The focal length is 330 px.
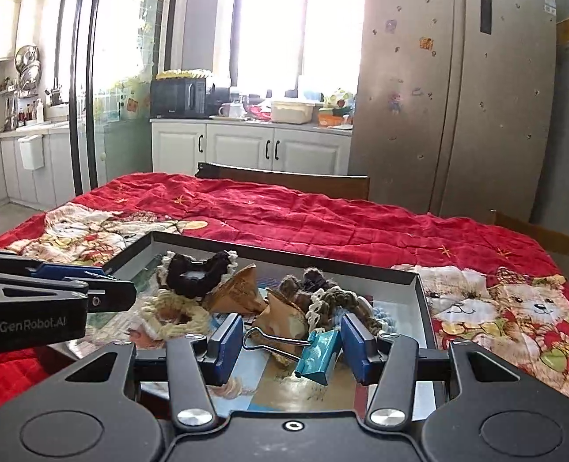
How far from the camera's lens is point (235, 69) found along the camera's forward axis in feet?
7.328

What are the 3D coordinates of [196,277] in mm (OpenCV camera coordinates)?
(-80, 41, 290)

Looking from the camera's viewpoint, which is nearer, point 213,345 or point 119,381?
point 119,381

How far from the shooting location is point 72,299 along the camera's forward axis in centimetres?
10.9

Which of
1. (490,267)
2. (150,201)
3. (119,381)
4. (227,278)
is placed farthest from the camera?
(150,201)

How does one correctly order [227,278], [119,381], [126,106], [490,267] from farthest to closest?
[126,106], [490,267], [227,278], [119,381]

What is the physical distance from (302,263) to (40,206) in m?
3.178

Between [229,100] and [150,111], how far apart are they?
1.879 ft

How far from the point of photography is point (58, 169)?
224.1 centimetres

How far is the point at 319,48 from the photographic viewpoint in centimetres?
200.5

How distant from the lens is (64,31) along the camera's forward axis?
253.6 centimetres

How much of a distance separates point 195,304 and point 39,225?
0.388 m

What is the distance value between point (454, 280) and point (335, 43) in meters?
2.072

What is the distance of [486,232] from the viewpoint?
1.783ft

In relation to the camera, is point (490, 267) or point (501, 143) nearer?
point (490, 267)

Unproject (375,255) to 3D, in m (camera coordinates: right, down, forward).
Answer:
(0.127, 0.033, 0.448)

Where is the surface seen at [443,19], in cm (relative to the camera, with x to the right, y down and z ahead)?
(66.4, -90.6, 106.1)

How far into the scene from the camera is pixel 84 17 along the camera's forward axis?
1.328 meters

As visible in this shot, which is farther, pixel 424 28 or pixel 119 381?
pixel 424 28

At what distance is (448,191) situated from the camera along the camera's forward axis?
4.333 ft

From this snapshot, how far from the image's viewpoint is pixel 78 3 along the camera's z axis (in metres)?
1.264

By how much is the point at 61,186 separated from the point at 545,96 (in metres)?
3.286

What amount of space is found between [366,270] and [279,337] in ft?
0.448
